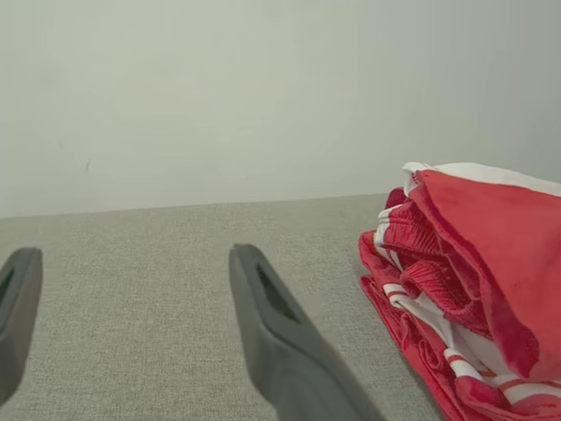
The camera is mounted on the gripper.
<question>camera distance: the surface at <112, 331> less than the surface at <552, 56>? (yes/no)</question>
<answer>Yes.</answer>
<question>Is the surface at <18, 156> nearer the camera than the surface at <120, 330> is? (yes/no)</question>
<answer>No.</answer>
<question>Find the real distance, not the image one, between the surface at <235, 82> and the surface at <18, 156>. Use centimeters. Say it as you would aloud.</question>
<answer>Thirty-two centimetres.</answer>
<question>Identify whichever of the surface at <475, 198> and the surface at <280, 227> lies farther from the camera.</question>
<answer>The surface at <280, 227>.</answer>
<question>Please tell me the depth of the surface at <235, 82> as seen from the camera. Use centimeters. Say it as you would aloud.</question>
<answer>Sixty-four centimetres.</answer>
